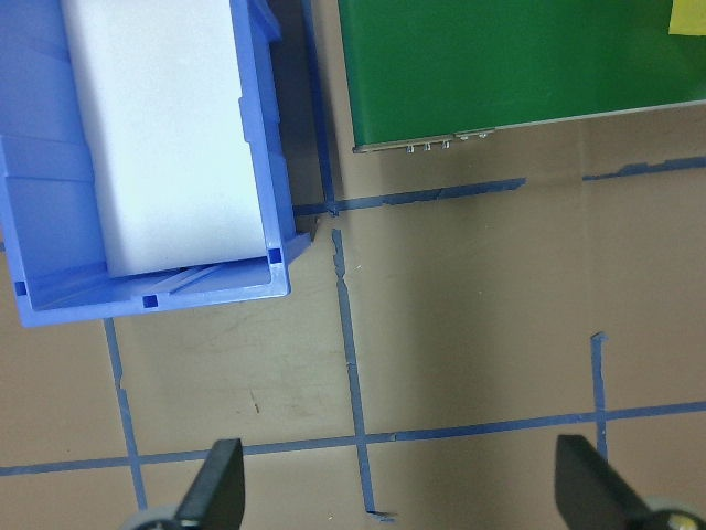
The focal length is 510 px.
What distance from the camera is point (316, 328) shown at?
19.96 inches

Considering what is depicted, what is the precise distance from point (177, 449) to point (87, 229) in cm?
24.6

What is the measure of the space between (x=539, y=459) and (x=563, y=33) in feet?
1.290

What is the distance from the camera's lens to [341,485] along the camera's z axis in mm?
530

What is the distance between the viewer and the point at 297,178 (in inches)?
19.12

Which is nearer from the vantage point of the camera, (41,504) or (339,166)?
(339,166)

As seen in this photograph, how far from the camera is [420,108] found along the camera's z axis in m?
0.405

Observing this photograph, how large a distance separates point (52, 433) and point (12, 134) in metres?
0.330

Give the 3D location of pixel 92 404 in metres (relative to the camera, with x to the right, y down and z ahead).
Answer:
(-0.278, 0.145, 0.533)

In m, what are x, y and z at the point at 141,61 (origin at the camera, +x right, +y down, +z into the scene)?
(-0.188, -0.178, 0.445)

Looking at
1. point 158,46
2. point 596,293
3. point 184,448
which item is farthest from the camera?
point 184,448

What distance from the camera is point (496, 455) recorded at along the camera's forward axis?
0.515m

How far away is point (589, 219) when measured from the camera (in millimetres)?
475

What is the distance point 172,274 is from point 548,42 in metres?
0.370

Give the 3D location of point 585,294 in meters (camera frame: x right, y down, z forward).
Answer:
(0.217, 0.027, 0.486)

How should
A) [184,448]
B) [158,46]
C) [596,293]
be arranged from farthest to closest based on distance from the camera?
[184,448], [596,293], [158,46]

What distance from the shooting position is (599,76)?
39.4cm

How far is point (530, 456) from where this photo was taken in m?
0.513

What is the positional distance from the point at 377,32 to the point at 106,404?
450 mm

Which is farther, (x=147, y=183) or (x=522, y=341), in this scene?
(x=522, y=341)

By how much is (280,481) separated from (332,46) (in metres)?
0.435

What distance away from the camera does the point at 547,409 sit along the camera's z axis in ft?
1.656

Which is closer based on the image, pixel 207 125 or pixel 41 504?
pixel 207 125
